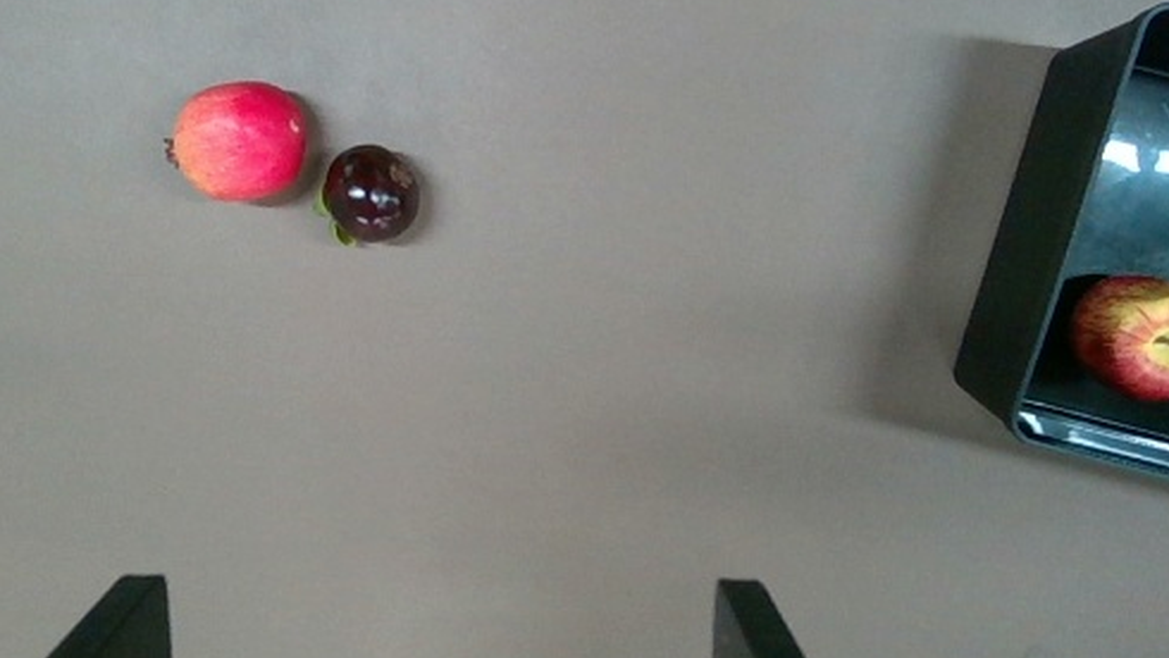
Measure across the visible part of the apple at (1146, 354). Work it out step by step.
Physical span: about 7.3 cm
Endpoints: (1146, 275), (1146, 399)
Span in pixels = 399 - 275 = 124 px
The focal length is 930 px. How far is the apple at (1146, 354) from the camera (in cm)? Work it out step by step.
Distance = focal length * physical span / span in pixels = 930 * 7.3 / 124 = 54.8 cm
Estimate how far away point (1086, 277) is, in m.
0.59
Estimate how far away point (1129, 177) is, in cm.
57.8
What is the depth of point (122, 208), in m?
0.62
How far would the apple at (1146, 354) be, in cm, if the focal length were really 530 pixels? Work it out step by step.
Distance = focal length * physical span / span in pixels = 530 * 7.3 / 124 = 31.2 cm
